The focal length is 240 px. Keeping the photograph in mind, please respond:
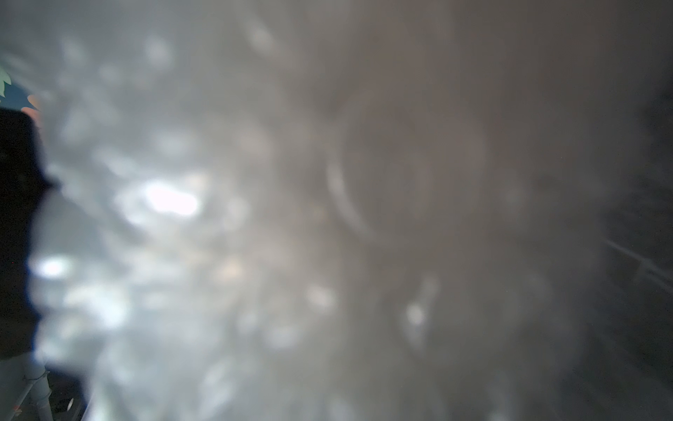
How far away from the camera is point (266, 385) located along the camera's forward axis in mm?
93

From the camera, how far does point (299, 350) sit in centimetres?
9.4

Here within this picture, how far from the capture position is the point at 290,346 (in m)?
0.095
